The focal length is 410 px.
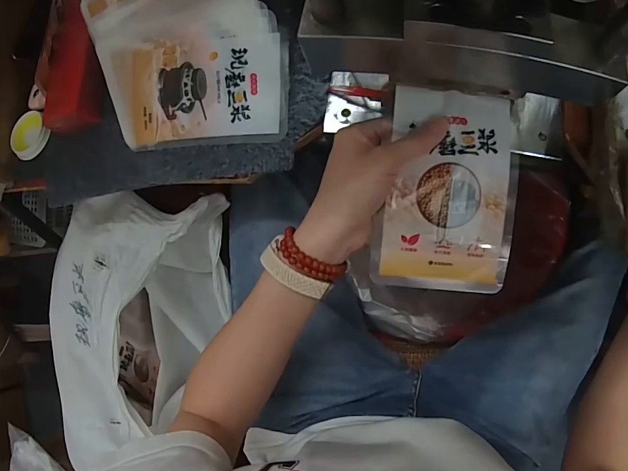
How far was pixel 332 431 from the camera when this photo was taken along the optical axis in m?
0.376

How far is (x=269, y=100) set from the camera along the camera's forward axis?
357mm

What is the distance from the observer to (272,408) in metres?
0.443

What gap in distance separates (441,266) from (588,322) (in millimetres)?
268

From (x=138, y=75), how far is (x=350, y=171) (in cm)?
24.6

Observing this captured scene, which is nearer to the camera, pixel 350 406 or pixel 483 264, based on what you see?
pixel 483 264

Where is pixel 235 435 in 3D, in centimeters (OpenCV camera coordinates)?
(-7.4, 17.1, 32.2)

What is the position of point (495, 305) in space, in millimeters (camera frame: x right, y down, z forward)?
(240, 90, 497)

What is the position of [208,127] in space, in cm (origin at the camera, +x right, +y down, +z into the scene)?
(-10.2, -10.3, 37.2)

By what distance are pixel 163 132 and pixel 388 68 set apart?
223mm

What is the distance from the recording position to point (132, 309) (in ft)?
1.934

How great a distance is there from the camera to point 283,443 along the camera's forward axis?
1.365 ft

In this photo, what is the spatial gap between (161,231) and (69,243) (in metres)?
0.132

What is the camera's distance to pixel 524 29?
0.572ft

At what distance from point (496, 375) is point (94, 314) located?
0.501 m

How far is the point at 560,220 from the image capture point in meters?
0.494

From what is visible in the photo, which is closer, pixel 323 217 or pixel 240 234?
pixel 323 217

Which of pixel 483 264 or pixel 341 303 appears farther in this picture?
pixel 341 303

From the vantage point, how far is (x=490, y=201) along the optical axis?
28.9 centimetres

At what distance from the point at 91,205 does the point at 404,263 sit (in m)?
0.393

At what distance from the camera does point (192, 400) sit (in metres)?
0.323
